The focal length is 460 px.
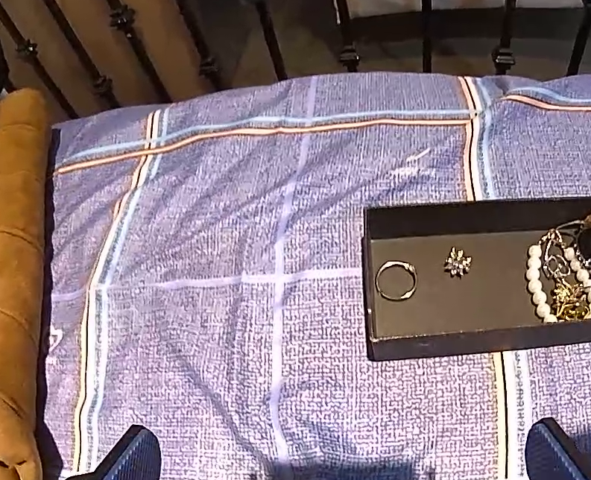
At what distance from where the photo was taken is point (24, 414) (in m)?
0.278

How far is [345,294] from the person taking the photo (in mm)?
318

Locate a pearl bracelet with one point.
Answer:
(537, 283)

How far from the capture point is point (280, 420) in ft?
0.912

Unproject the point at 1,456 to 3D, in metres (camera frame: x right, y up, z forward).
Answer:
(-0.202, -0.135, 0.235)

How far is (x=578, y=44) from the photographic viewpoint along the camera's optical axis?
0.526 metres

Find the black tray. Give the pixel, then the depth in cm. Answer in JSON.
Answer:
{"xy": [493, 339], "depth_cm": 25.3}

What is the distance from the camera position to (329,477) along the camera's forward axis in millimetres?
253

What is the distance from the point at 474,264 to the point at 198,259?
0.210 m

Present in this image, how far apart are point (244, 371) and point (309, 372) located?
0.045m

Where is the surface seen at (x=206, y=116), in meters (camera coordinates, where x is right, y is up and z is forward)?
(-0.089, 0.122, 0.433)

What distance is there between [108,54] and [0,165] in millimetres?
410

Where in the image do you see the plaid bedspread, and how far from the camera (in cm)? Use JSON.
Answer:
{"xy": [225, 313], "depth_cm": 32.7}

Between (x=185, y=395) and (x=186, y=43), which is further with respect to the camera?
(x=186, y=43)

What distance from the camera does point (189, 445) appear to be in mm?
280

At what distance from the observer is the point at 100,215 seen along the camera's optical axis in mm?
403

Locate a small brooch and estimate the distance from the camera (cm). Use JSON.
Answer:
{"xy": [457, 261], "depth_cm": 30.6}

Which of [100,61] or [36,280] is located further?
[100,61]

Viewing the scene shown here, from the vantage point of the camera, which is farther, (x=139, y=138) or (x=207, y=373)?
(x=139, y=138)

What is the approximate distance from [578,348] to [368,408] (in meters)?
0.152

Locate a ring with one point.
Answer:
[396, 279]

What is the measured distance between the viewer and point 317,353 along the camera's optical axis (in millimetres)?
298
